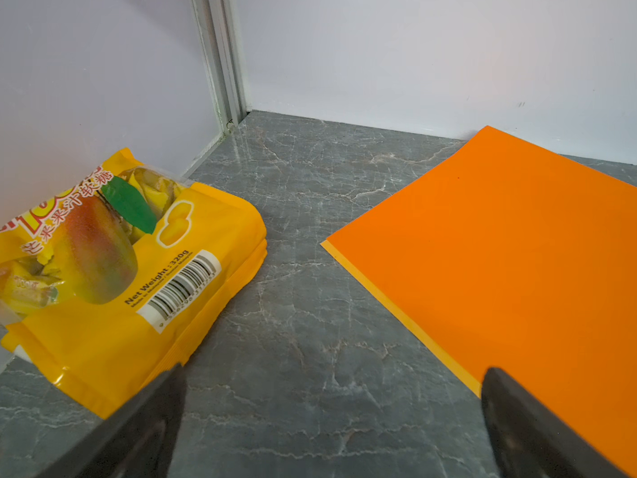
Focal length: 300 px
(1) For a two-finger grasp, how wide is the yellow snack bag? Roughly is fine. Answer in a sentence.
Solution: That'd be about 15 cm.
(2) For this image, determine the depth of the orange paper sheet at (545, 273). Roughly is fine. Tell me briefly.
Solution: Around 25 cm.
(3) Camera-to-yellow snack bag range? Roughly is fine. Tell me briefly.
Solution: Maybe 18 cm.
